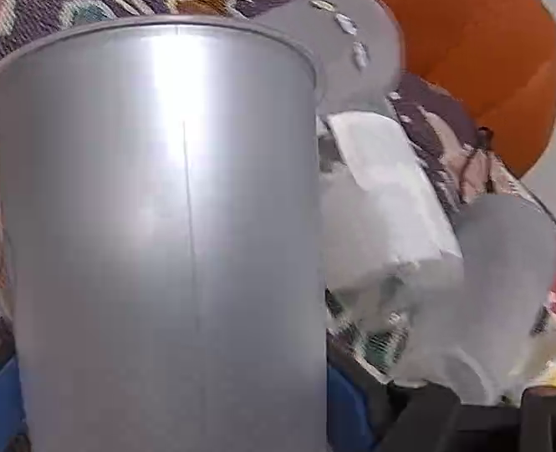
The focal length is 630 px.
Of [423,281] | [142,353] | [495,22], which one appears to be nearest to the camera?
[142,353]

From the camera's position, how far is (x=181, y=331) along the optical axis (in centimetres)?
10.6

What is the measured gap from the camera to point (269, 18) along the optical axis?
29.3cm

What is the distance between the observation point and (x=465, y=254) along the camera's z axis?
33.6cm

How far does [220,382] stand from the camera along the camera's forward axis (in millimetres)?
108

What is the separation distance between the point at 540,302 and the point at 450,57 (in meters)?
0.61

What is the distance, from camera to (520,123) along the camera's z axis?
905mm

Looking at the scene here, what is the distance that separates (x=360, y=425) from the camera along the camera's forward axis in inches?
4.55

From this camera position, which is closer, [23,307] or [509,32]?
[23,307]

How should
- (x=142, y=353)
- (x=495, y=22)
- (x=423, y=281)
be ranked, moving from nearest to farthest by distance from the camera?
(x=142, y=353)
(x=423, y=281)
(x=495, y=22)

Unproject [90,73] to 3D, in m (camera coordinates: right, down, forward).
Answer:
(-0.033, -0.028, 0.106)

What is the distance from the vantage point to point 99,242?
106 millimetres

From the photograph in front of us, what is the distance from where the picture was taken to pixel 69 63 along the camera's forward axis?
10.6cm

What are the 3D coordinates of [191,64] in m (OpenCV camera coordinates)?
(-0.015, -0.029, 0.109)

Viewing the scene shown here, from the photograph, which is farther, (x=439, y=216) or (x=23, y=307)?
(x=439, y=216)

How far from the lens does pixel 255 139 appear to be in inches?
4.49

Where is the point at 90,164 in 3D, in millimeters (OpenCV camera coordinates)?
(-33, -11, 106)

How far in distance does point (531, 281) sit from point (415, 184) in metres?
0.11

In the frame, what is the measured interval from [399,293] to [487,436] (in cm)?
19.4

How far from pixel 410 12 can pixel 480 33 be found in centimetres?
16.1

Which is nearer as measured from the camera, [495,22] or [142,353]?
[142,353]

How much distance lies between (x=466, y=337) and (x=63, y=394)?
8.53 inches

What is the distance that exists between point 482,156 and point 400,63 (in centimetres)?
26.0
